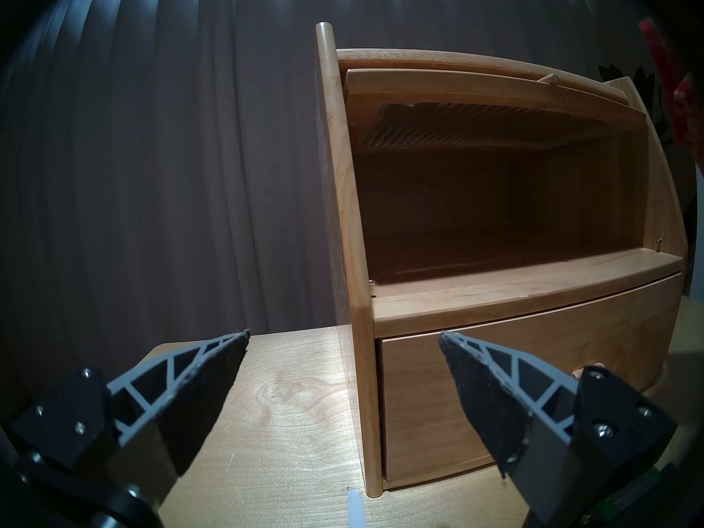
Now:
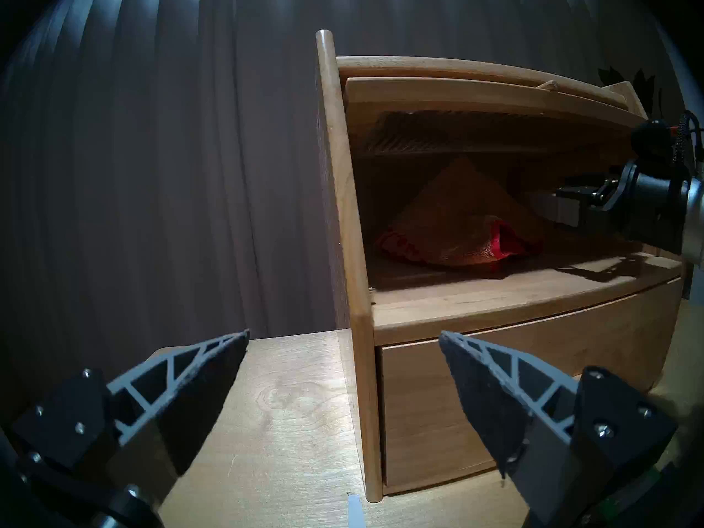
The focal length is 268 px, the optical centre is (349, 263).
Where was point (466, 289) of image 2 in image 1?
[467, 283]
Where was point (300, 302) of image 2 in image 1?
[300, 299]
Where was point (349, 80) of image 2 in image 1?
[349, 72]
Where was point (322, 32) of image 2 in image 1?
[322, 24]
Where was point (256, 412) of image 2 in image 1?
[256, 407]
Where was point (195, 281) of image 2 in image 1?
[196, 278]
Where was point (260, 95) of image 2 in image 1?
[260, 92]
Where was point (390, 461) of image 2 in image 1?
[390, 455]
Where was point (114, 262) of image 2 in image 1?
[114, 259]
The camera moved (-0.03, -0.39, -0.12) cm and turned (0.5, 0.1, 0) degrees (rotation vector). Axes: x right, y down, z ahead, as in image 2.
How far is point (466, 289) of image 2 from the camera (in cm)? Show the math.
Match in image 1: (467, 283)
Lens distortion: small
Corrected for the turn = (467, 283) rotated by (-0.5, -0.1, 0) degrees = (467, 285)
Shift in y = 285 - 289 = -4 px, too small to triangulate
Depth by eye ≈ 21.5 cm
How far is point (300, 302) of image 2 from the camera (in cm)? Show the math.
Match in image 1: (300, 299)
Lens distortion: small
Corrected for the turn = (300, 299) rotated by (-0.5, -0.1, 0) degrees = (299, 301)
Shift in x = 299 - 300 = -1 px, too small to triangulate
Depth by eye ≈ 106.9 cm
